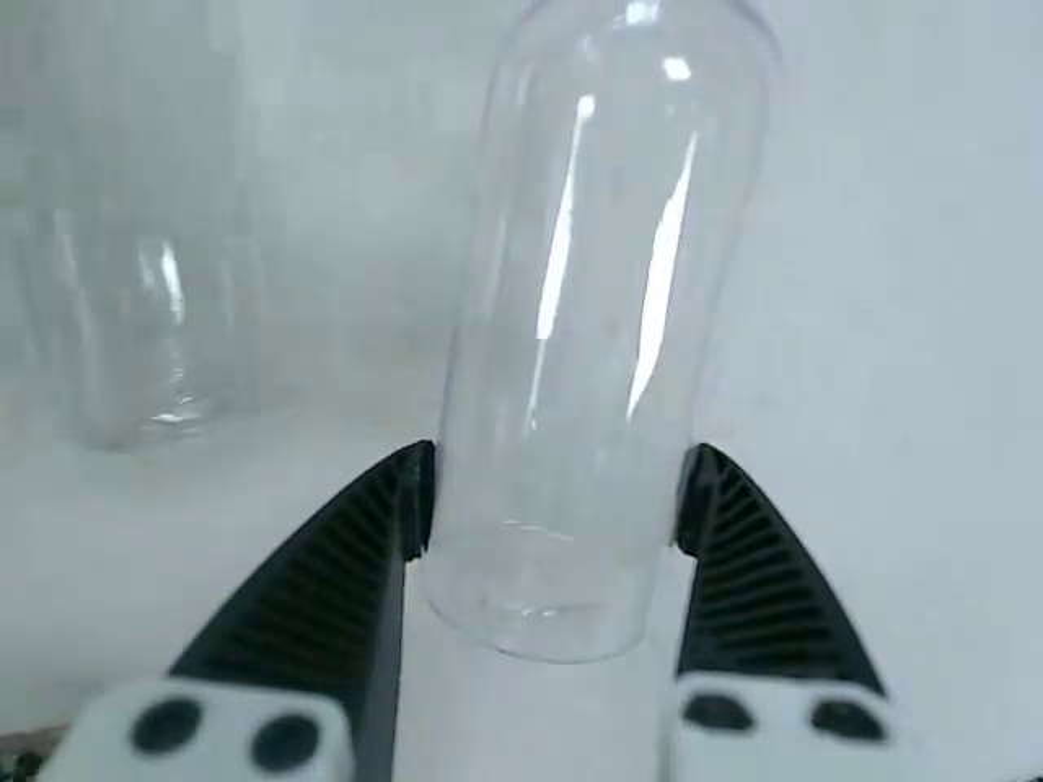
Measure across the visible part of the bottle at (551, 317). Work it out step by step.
Real size: about 5.7 cm
Endpoints: (462, 305), (706, 340)
Apparent size = sqrt((706 - 462)^2 + (340 - 305)^2) = 246 px
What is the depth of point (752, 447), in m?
0.18
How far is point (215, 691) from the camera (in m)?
0.07
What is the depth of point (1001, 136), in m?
0.17
